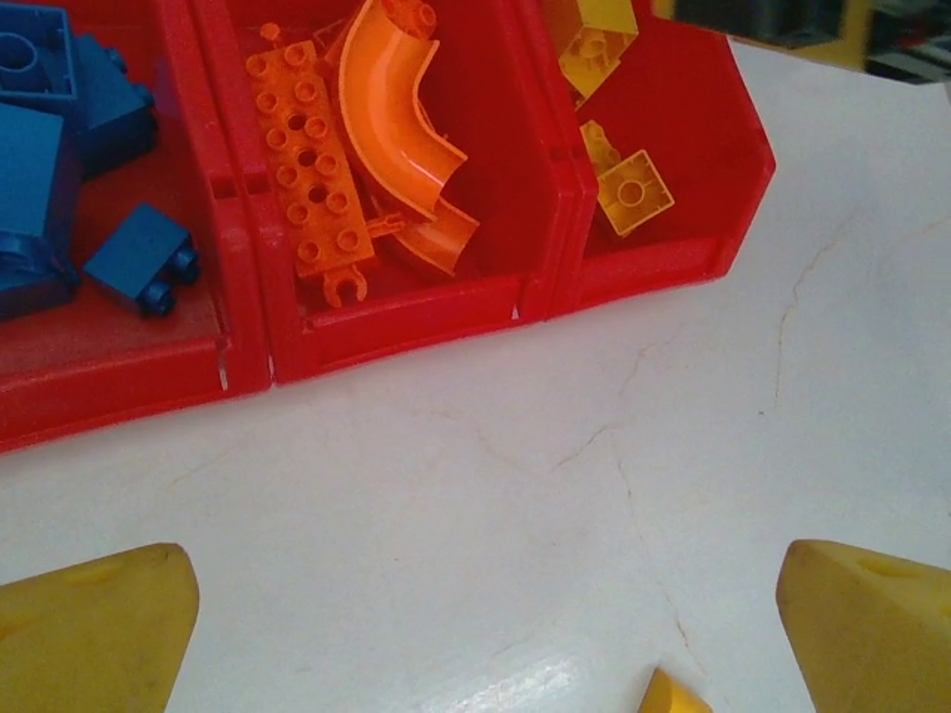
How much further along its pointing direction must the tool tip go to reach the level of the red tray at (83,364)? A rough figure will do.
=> Approx. 0.09 m.
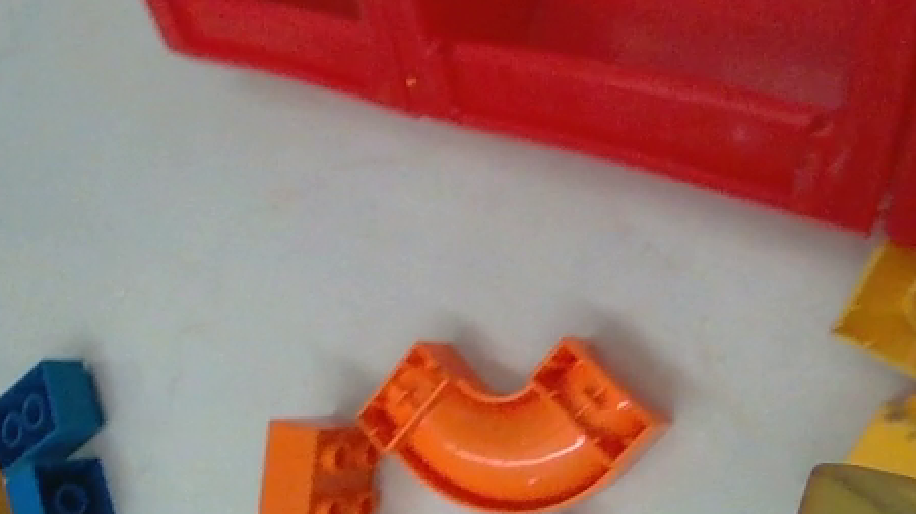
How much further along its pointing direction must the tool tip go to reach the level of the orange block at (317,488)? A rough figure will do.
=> Approx. 0.10 m.
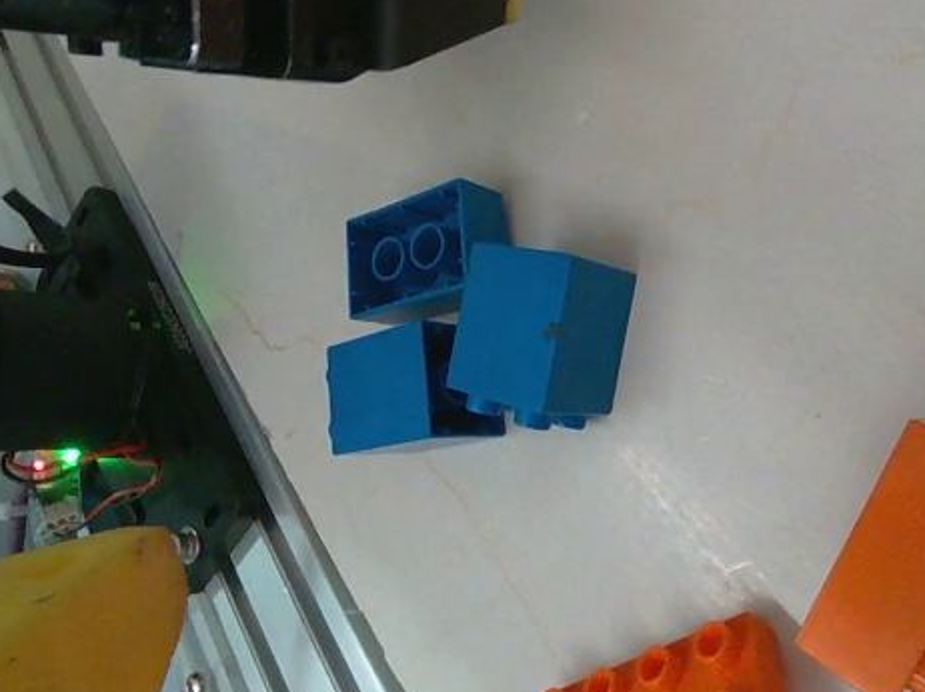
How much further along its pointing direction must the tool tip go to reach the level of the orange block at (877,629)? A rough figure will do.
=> Approx. 0.03 m.
